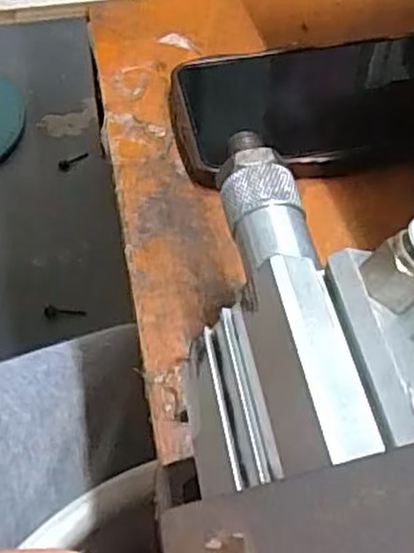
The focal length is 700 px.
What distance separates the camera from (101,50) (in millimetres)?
361

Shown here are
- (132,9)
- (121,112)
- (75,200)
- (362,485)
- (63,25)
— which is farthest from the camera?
(63,25)

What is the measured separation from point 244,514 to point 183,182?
0.193 meters

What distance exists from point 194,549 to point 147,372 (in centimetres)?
12.4

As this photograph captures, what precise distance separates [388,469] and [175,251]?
0.547 ft

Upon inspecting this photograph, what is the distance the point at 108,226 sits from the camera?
3.824 feet

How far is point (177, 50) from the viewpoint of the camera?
36.5cm

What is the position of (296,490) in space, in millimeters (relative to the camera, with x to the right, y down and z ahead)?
(16, 38, 139)

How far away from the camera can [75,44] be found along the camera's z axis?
139.2cm

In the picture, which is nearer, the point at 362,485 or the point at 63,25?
the point at 362,485

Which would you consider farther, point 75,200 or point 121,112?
point 75,200

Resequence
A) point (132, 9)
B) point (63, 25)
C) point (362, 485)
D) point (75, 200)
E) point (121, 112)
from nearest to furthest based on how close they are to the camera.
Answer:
point (362, 485) → point (121, 112) → point (132, 9) → point (75, 200) → point (63, 25)

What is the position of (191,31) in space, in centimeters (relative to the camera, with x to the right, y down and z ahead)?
(-0.8, -13.6, 37.5)

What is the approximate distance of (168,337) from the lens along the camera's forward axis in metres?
0.269

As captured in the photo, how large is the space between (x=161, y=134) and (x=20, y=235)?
2.951ft

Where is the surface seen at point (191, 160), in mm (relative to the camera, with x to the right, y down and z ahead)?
(-7, -52, 311)

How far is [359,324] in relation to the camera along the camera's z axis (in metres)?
0.165

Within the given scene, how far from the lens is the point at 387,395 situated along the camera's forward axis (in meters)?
0.157

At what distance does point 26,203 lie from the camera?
1.220 metres

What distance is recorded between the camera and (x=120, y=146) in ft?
1.059

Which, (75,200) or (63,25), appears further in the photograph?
(63,25)

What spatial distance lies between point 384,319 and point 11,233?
108.9 cm

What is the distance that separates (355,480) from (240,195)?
10.0 centimetres
